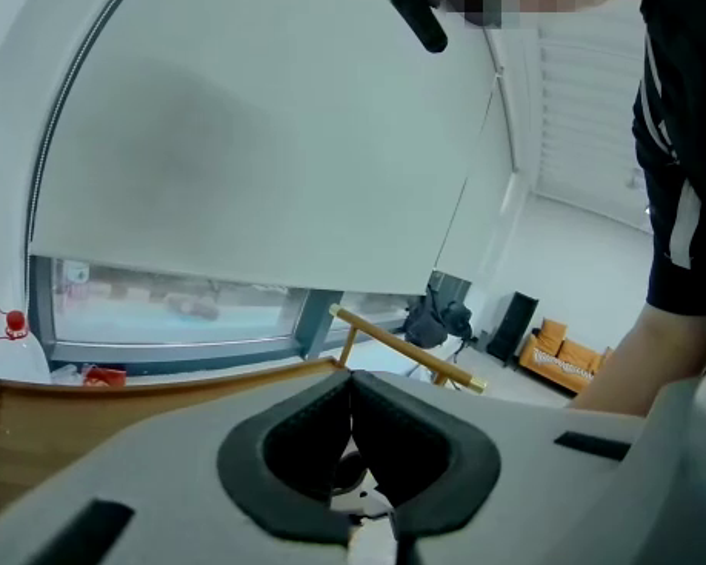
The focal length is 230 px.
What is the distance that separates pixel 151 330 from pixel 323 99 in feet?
2.876

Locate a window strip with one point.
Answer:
(163, 313)

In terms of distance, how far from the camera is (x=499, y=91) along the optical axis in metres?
1.457

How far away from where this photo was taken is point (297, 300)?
1012 millimetres

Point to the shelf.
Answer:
(73, 413)

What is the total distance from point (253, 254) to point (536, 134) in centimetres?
346.9

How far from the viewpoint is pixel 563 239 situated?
306.1 cm

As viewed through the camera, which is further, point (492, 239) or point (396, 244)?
point (492, 239)

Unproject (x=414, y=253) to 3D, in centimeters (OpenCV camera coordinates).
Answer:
(32.5, -15.1, 119.8)

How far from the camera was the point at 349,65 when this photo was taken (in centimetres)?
50.2

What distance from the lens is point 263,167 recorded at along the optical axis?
18.87 inches

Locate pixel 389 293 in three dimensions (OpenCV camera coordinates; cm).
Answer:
(18.4, 5.5, 115.5)

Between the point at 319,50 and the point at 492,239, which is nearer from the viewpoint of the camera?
the point at 319,50

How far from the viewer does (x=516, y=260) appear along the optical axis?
132.15 inches

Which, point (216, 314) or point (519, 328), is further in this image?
point (519, 328)

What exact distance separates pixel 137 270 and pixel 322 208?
1.605ft

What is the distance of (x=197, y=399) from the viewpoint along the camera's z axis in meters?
0.309

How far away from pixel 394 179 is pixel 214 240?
685 mm

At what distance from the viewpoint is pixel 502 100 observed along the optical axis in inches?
62.03

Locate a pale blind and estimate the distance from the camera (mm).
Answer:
(256, 130), 427 mm
